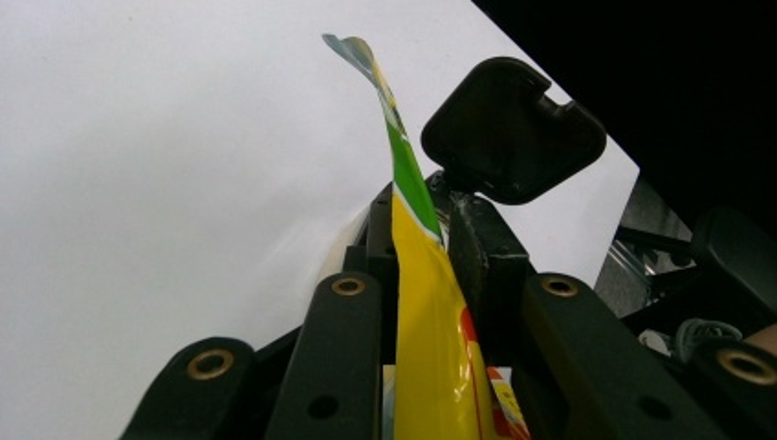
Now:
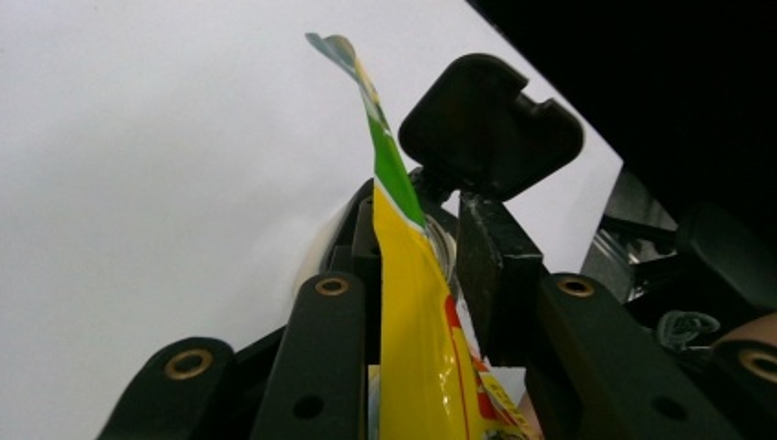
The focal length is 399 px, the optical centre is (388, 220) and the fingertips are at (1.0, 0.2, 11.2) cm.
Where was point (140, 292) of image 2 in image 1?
[164, 292]
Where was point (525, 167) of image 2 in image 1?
[545, 169]
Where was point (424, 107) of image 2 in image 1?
[446, 110]
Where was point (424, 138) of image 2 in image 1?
[446, 141]
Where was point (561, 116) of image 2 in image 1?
[584, 117]
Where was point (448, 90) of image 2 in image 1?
[470, 93]
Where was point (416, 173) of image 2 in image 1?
[438, 175]
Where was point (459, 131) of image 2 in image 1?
[480, 133]
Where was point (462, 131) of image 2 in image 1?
[484, 133]
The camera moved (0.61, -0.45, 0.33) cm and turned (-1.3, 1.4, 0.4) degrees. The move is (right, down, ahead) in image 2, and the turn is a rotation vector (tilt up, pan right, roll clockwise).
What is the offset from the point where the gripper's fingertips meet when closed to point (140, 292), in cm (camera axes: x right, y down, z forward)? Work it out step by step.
In image 1: (164, 292)
Lens distortion: small, but there's too little parallax to triangulate reliably
Depth ≈ 22.4 cm
Right of the camera ≈ -14.1 cm
Down from the camera ≈ 4.1 cm
From the fingertips = (right, down, depth) - fingertips = (-14.1, 4.1, 22.4) - (1.0, 0.2, 11.2) = (-15.1, 3.9, 11.2) cm
Between the fingers? no
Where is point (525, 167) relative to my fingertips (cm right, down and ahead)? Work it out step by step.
In image 1: (545, 169)
Lens distortion: small
With the camera's turn undone = (545, 169) rotated by (1.3, -1.4, -0.4) degrees = (534, 159)
Parallax in x = 534 - 525 = 9 px, too small to triangulate
Depth ≈ 19.9 cm
Right of the camera = (x - centre x) · depth / focal length = (525 - 388) · 19.9 / 399 = 6.8 cm
Down from the camera = (y - centre y) · depth / focal length = (167 - 220) · 19.9 / 399 = -2.6 cm
From the fingertips = (right, down, depth) - fingertips = (6.8, -2.6, 19.9) - (1.0, 0.2, 11.2) = (5.8, -2.8, 8.7) cm
Between the fingers? no
